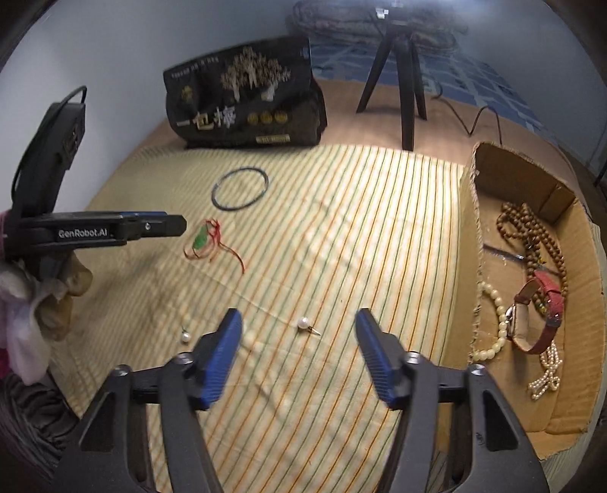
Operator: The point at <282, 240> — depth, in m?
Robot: ~0.213 m
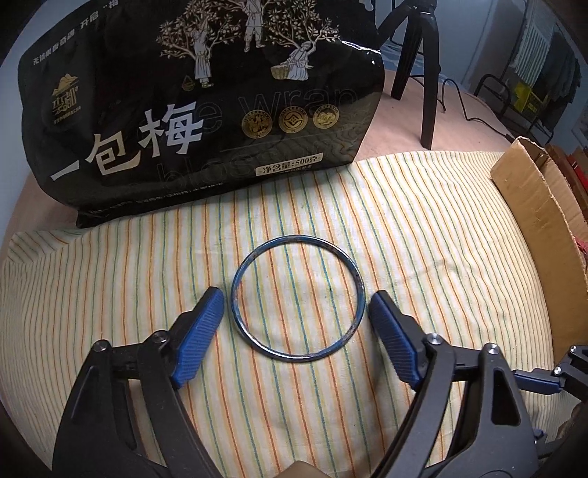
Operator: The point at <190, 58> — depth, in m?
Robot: ~0.080 m
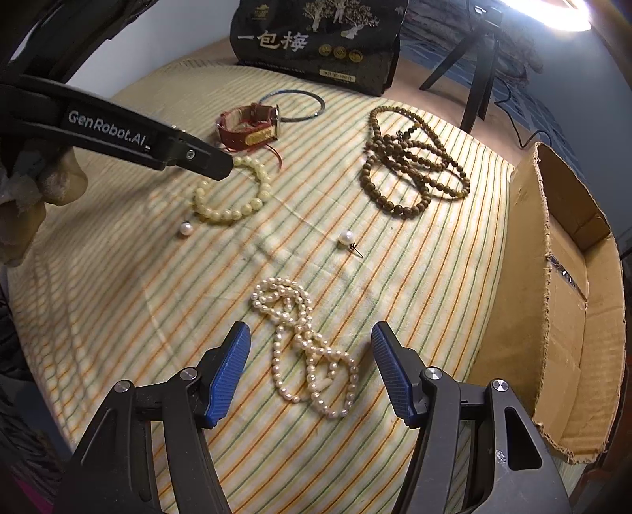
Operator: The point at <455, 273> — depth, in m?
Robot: ~0.143 m
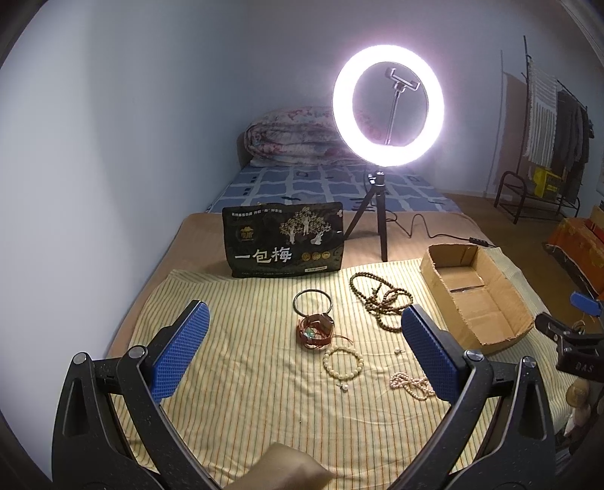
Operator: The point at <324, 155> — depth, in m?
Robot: ~1.220 m
